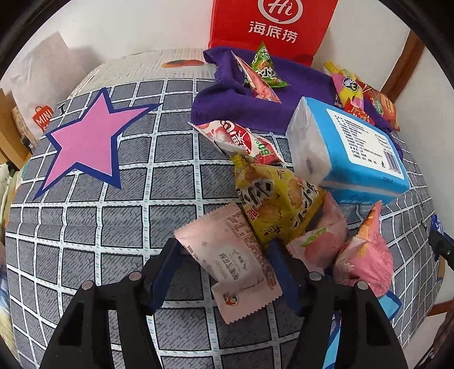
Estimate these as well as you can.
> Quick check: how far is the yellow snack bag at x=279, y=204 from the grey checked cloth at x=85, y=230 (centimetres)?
approx 14.9 cm
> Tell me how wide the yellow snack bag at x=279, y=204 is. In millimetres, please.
Maybe 40 mm.
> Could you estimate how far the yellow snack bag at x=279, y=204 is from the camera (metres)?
Around 0.096 m.
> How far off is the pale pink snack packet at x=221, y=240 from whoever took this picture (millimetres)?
I'd say 99 mm.
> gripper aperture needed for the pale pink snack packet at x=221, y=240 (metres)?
About 0.035 m.
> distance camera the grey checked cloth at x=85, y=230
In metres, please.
Somewhere near 0.109 m.
